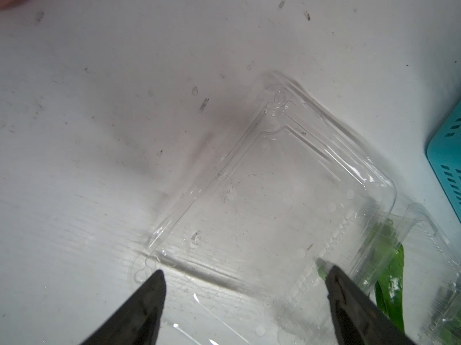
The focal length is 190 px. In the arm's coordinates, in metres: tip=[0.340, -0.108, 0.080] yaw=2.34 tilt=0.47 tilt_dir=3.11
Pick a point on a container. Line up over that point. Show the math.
Container: pixel (288, 201)
Spot straight below the gripper: (215, 224)
Offset right in the picture ≈ 0.066 m
Offset up in the picture ≈ 0.011 m
Picture right, in the arm's axes = (cos(yaw), sin(yaw)) = (cos(2.34), sin(2.34)) = (-0.696, 0.718)
Picture up, in the arm's axes = (-sin(yaw), cos(yaw)) = (-0.718, -0.696)
Move = offset right · picture right + offset up · picture up = 0.066 · (-0.696, 0.718) + 0.011 · (-0.718, -0.696) = (-0.054, 0.040) m
Goal = tip + move = (0.340, -0.108) + (-0.054, 0.040) = (0.286, -0.068) m
Distance to move = √((-0.054)² + 0.040²) = 0.067 m
Lined up to begin with (within 0.02 m)? 0.067 ≥ 0.02, so no
